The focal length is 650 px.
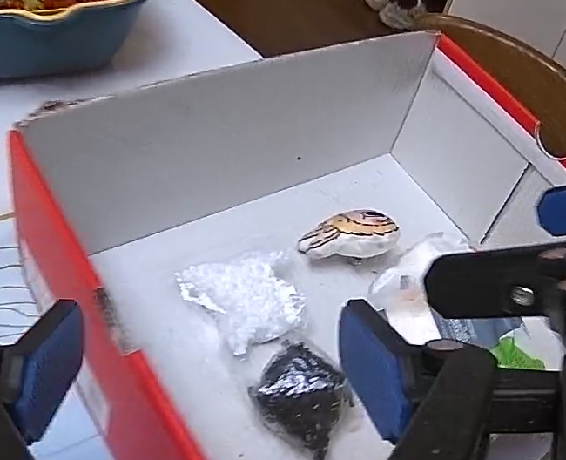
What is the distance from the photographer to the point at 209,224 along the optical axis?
39.6 cm

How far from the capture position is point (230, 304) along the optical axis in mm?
343

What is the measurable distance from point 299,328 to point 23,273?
15.3 cm

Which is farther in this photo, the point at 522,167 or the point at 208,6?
the point at 208,6

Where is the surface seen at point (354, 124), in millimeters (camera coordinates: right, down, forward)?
(48, -69, 425)

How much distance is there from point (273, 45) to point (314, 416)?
1.75 meters

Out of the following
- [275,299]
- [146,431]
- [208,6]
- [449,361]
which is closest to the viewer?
[449,361]

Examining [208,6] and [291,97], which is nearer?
[291,97]

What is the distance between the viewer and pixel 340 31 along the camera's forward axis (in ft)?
6.82

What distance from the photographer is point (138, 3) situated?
41.1 centimetres

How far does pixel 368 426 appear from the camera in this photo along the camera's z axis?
33.2 cm

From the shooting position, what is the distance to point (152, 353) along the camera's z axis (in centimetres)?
33.1

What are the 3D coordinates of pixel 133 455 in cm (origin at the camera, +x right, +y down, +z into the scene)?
(-5.9, 9.4, 25.4)

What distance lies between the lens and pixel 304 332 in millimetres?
363

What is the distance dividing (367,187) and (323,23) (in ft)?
5.81

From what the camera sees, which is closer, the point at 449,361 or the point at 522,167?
the point at 449,361

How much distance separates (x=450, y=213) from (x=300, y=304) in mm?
155

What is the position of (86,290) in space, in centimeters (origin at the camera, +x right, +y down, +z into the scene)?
(-7.1, 2.3, 22.9)

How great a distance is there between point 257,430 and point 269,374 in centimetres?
3.0

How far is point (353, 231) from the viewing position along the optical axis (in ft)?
1.23

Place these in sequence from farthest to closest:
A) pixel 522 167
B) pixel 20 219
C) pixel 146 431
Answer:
pixel 522 167 > pixel 20 219 > pixel 146 431

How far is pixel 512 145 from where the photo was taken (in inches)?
15.14

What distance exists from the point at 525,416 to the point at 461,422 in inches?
0.79
